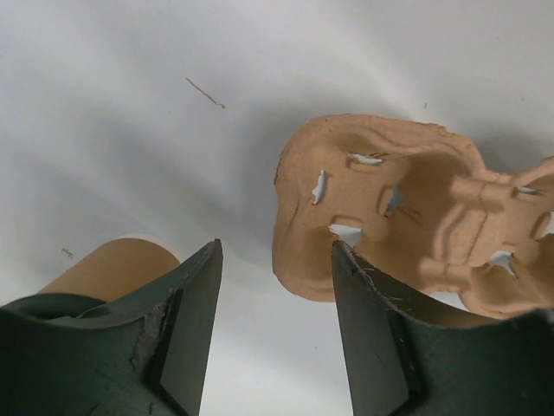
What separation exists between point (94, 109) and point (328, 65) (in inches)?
5.22

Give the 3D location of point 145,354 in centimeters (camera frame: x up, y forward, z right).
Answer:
(-2.9, 6.7, -2.7)

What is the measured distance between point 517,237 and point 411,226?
0.087 meters

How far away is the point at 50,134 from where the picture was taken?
19.3 cm

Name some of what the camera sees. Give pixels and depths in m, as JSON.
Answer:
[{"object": "pulp cup carrier", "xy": [406, 208], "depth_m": 0.200}, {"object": "brown paper cup", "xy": [108, 267], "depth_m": 0.168}]

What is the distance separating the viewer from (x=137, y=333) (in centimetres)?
6.3

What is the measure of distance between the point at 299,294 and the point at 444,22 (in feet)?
0.537

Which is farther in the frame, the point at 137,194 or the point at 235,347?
the point at 235,347

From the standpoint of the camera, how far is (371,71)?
0.185m

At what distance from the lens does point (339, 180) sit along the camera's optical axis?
0.674 feet

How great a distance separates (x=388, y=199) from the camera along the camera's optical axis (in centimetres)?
21.0

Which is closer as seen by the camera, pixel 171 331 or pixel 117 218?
pixel 171 331

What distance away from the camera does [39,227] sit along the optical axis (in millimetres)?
215

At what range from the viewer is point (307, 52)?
0.180 meters

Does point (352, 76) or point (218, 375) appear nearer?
point (352, 76)

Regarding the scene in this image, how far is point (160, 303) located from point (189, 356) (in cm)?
2.5

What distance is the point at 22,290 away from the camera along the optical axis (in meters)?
0.232

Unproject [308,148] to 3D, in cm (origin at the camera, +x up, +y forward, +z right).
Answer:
(2.9, 16.0, 1.4)
